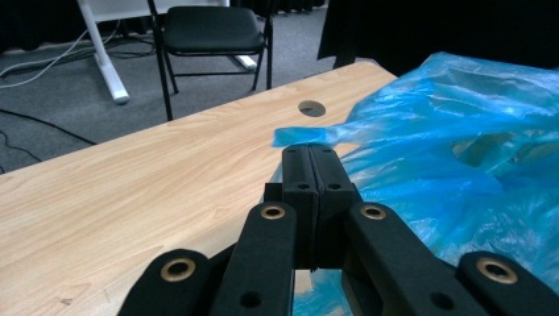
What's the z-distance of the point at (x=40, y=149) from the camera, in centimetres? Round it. 117
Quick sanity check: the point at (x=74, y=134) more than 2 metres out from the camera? Nope
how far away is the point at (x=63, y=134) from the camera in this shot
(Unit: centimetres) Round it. 124
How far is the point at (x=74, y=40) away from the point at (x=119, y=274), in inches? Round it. 79
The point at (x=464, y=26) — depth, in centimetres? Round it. 100
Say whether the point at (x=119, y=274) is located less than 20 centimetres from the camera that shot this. Nope
